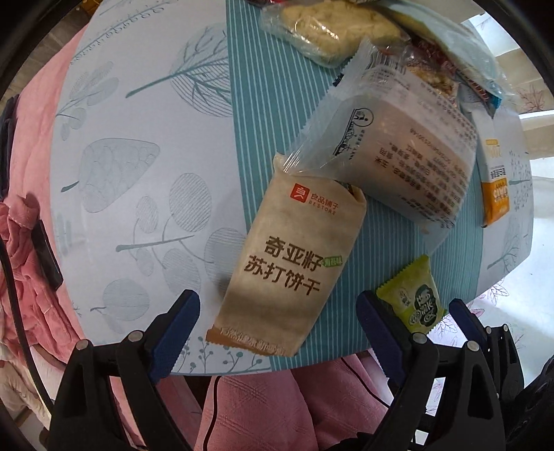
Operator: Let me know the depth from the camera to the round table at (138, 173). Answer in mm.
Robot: ~120 millimetres
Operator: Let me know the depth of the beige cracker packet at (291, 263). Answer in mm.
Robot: ~119 millimetres
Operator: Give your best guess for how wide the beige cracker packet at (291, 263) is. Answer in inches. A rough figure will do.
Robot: ~2 inches
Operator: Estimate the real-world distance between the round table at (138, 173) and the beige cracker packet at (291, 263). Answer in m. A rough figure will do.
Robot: ~0.12 metres
